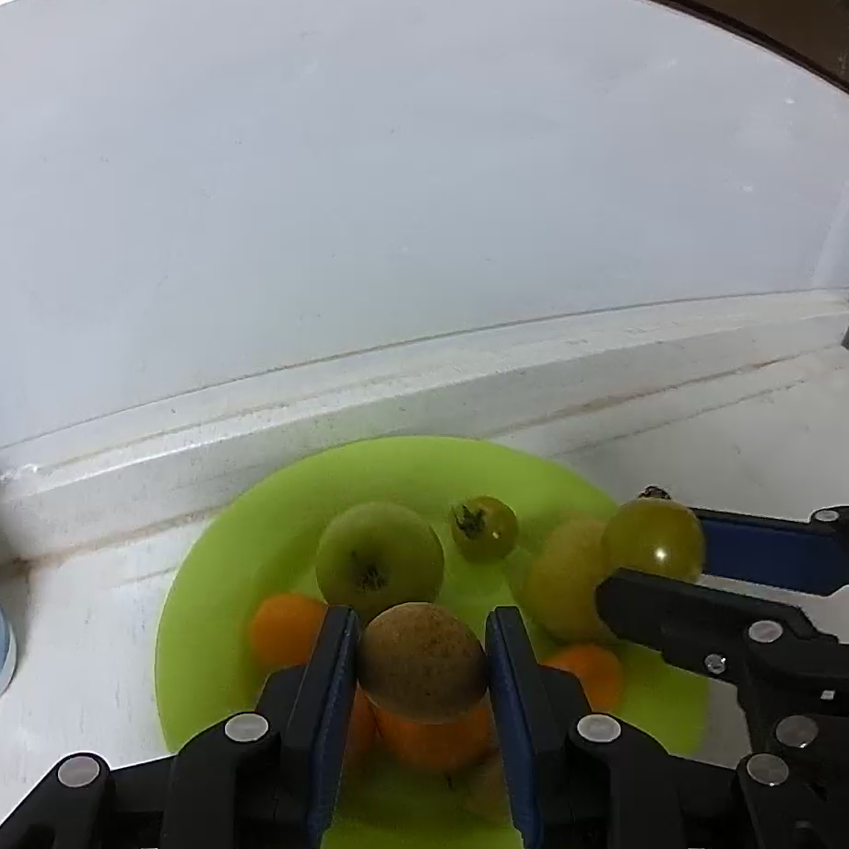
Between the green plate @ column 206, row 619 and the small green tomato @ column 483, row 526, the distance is 12.1 cm.
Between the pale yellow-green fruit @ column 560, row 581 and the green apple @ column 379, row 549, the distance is 6.7 cm.
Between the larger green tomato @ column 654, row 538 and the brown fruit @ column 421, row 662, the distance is 6.6 cm.
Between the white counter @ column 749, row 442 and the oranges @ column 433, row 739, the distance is 30.0 cm.
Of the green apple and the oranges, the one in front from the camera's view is the oranges.
